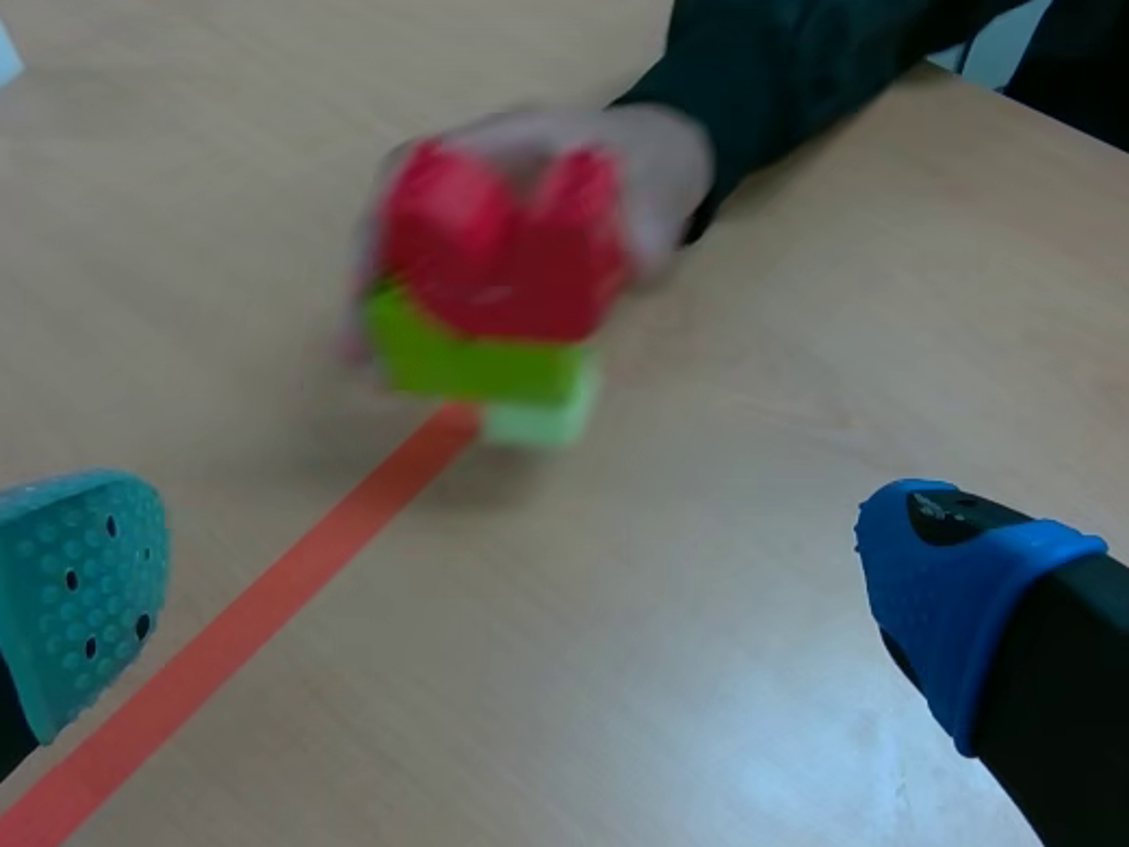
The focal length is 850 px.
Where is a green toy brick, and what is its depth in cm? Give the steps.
Pixel: (423, 354)
Endpoints: (366, 326), (574, 394)
Size in pixels = sqrt((574 - 366)^2 + (394 - 326)^2) = 219 px
Real size: about 7.4 cm
Depth = focal length * real size / size in pixels = 850 * 7.4 / 219 = 28.7 cm
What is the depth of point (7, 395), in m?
0.333
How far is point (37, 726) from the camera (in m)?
0.088
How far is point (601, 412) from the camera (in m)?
0.358
